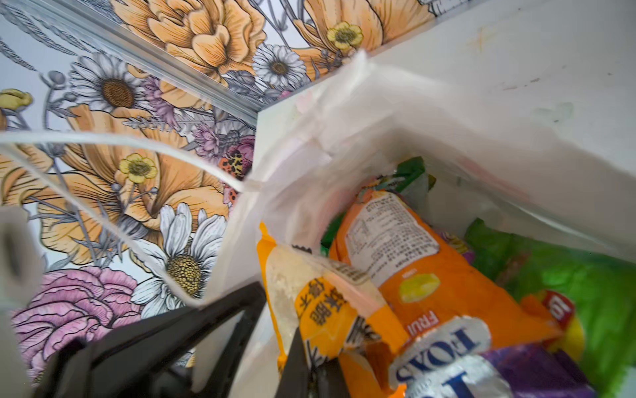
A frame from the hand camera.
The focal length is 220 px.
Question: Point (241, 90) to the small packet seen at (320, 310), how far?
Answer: About 25.9 in, straight-line.

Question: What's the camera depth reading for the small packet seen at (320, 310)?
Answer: Its depth is about 3.1 in.

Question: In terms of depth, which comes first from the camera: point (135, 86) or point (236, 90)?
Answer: The closer one is point (135, 86).

